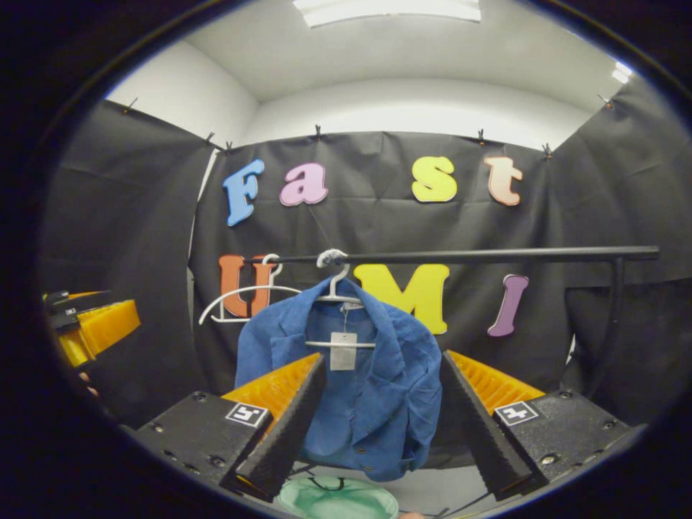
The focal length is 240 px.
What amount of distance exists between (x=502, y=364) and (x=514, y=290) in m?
0.36

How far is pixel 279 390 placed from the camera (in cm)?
10.1

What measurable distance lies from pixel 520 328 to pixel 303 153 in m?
1.27

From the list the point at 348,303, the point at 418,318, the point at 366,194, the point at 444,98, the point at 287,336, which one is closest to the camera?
the point at 287,336

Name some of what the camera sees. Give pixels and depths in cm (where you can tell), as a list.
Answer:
- white hanger (336, 292)
- black rail (466, 254): 22.9 cm

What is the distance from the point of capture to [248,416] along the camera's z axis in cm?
6.5

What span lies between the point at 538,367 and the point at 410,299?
71.0 cm

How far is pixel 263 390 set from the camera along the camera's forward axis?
0.318ft

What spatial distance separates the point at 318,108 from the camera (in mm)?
1657

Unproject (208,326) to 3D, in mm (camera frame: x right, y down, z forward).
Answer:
(-613, 316, 842)

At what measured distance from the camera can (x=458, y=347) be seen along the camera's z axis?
731 mm

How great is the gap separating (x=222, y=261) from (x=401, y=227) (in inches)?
29.30

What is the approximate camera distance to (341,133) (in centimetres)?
94.3

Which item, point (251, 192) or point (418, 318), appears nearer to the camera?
point (418, 318)

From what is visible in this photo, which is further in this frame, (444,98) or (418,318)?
(444,98)

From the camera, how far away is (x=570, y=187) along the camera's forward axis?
1.999 ft

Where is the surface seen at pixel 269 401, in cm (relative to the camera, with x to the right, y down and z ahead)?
(-4.1, 7.7, 8.8)

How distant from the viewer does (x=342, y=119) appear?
1.56m
